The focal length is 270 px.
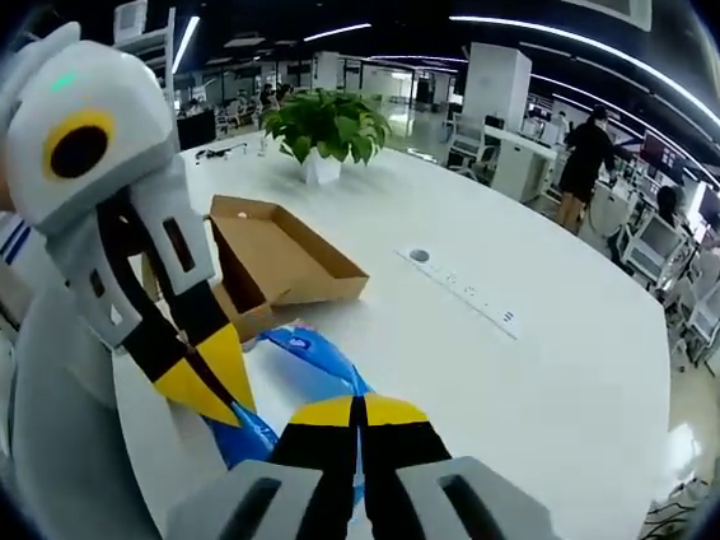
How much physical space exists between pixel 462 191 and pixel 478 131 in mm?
2560

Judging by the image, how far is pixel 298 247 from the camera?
49.6 cm

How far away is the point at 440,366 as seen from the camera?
337 millimetres

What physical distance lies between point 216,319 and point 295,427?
59 millimetres

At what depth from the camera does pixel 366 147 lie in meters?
0.690

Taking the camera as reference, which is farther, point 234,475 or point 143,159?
point 143,159

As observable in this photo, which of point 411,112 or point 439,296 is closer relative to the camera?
point 439,296

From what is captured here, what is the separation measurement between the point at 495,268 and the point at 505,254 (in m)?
0.078

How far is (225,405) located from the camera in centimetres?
9.9

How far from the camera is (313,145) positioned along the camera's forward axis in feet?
2.220

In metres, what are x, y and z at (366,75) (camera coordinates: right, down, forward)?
(0.182, -4.889, 5.449)

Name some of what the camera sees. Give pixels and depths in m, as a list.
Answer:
- pouch (313, 353): 0.154 m
- shoe box (284, 260): 0.423 m
- table (523, 372): 0.323 m
- potted plant (323, 124): 0.643 m

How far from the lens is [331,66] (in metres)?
5.259

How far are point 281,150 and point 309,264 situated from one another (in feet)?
1.524

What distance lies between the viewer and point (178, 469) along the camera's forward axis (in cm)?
19.0

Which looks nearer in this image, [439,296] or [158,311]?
[158,311]

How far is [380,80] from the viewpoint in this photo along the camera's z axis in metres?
5.384

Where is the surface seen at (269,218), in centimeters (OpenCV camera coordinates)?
(-20.0, -11.5, 55.9)
